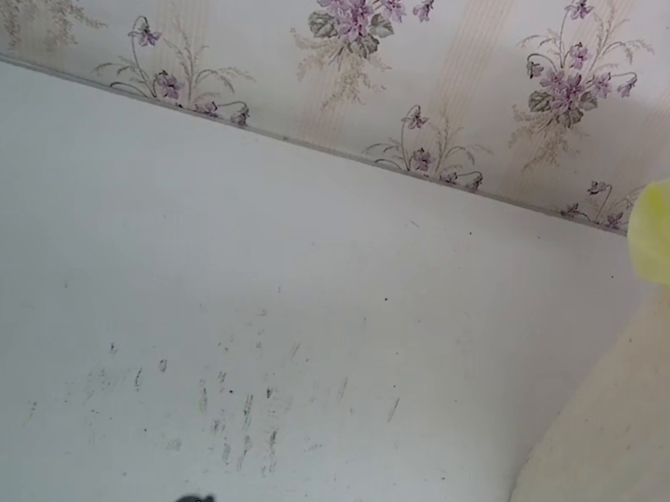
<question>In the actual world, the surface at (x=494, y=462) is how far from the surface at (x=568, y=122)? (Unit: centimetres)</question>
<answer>approx. 31.0 centimetres</answer>
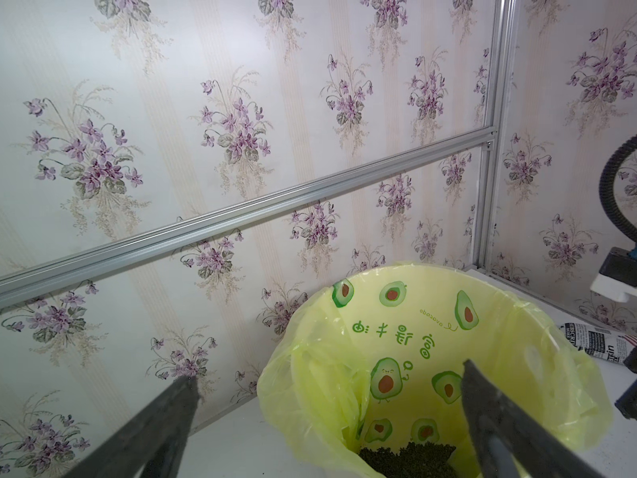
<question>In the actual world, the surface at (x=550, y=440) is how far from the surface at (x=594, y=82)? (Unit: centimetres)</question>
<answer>approx. 78.9 centimetres</answer>
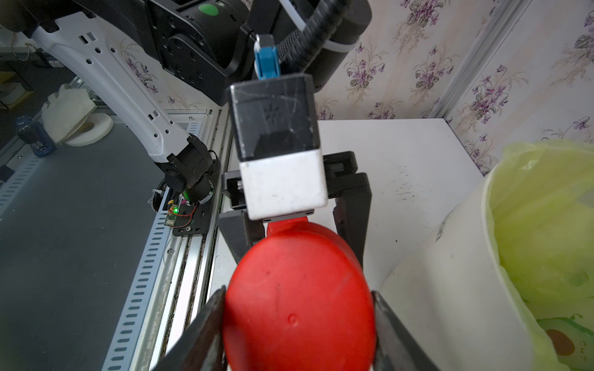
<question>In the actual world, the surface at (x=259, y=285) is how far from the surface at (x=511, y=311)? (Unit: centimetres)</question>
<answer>approx. 15.0 centimetres</answer>
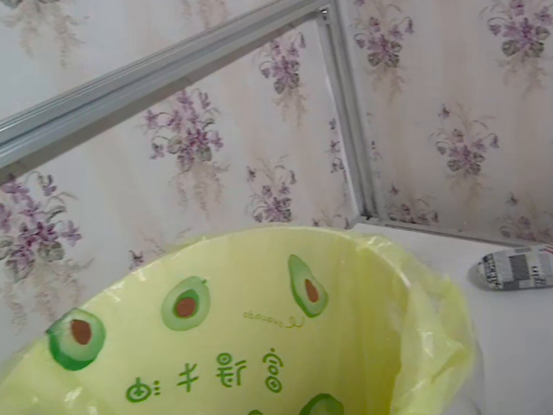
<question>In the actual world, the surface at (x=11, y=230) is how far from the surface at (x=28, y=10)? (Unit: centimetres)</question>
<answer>approx. 21.0 centimetres</answer>
